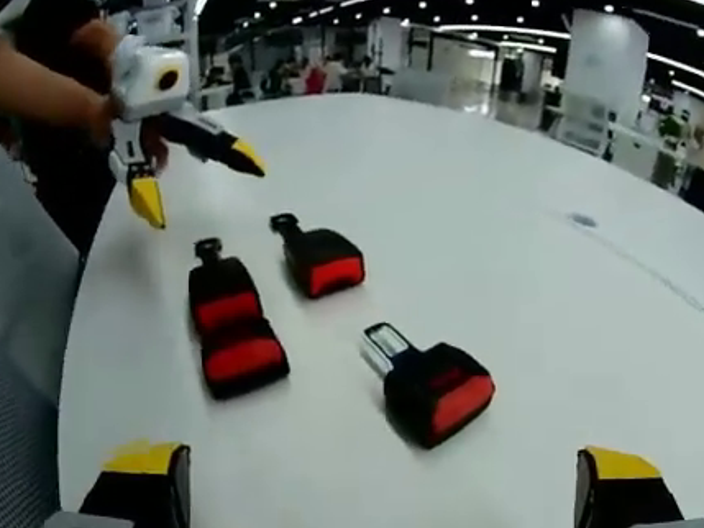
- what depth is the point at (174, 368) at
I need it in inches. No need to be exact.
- 8in
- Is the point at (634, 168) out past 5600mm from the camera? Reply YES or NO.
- NO
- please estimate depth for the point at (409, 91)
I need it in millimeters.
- 1549mm
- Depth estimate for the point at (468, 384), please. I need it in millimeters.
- 172mm
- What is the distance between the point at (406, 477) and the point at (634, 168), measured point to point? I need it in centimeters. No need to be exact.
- 336cm
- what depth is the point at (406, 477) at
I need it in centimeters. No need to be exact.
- 15cm
